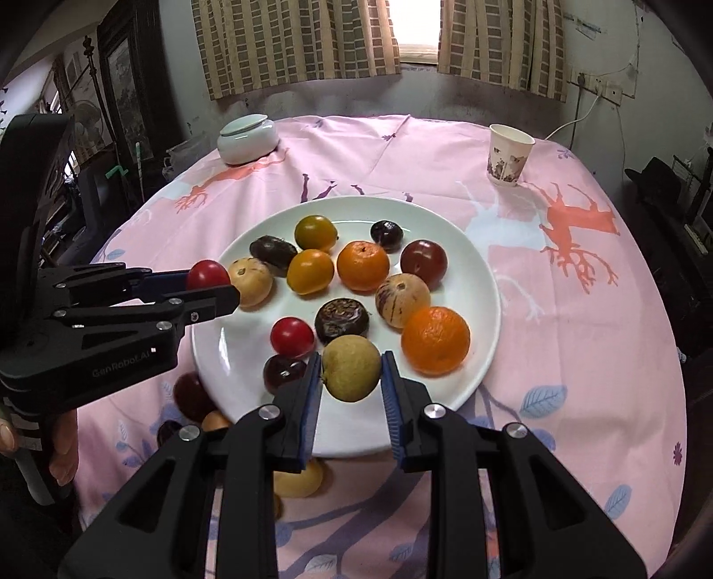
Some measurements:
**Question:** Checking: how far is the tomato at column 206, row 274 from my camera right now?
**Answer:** 0.154m

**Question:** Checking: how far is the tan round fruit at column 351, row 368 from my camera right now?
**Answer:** 0.108m

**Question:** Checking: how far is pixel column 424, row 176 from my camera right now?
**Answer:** 0.380m

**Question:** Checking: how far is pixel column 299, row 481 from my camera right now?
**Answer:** 0.129m

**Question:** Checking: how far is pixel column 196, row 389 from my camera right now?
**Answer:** 0.165m

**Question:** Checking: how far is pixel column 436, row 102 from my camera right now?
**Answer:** 0.856m

